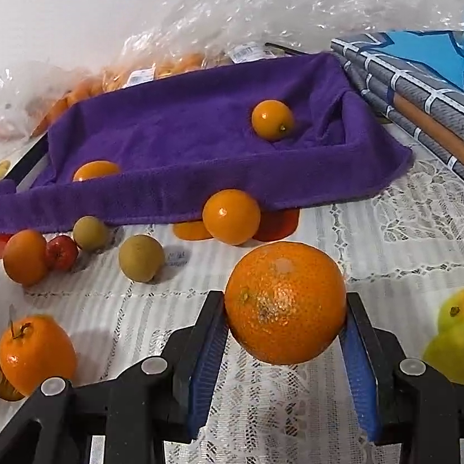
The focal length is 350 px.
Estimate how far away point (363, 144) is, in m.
0.196
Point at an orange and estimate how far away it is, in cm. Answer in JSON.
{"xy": [284, 293], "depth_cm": 9.8}
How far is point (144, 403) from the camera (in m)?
0.061
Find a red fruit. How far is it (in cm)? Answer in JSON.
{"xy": [61, 256], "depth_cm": 19.2}
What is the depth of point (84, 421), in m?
0.060
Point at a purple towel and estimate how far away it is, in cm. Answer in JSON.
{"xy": [182, 139], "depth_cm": 30.3}
